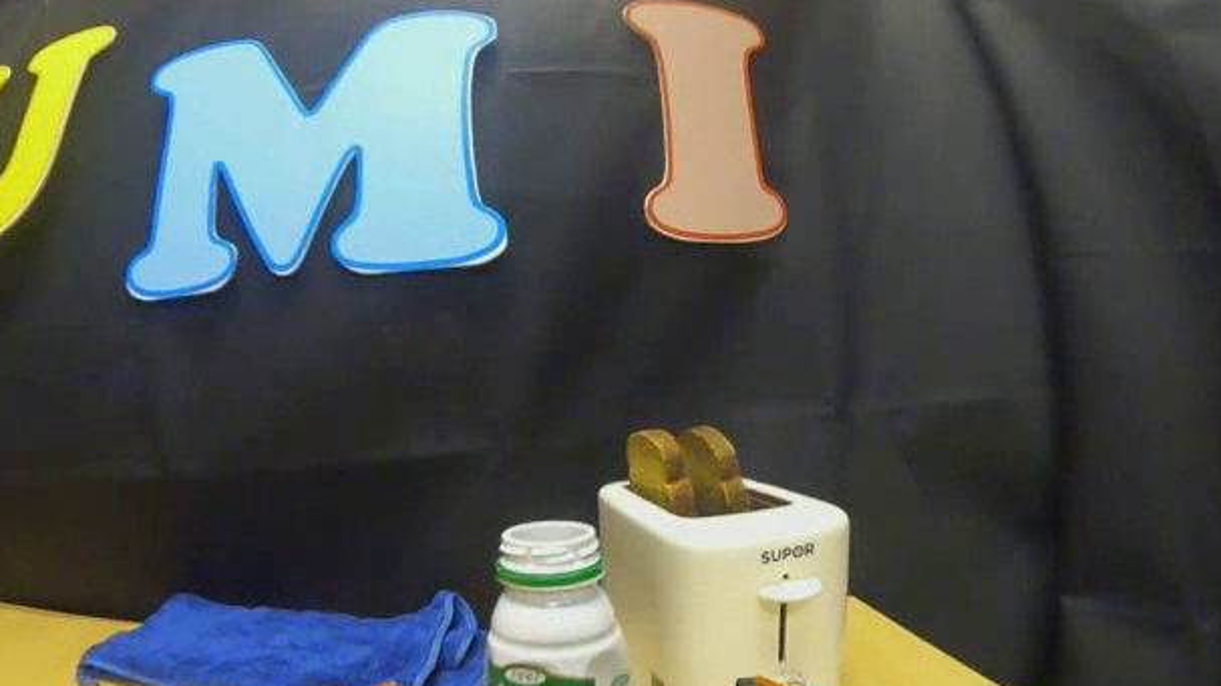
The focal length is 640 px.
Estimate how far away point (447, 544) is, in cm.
54.6
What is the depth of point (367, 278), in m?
0.516
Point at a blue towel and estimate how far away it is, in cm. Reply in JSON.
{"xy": [264, 660], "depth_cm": 43.0}
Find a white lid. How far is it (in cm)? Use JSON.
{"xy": [550, 550], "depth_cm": 21.5}
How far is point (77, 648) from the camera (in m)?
0.447
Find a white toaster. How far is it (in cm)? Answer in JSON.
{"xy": [729, 586], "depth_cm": 33.3}
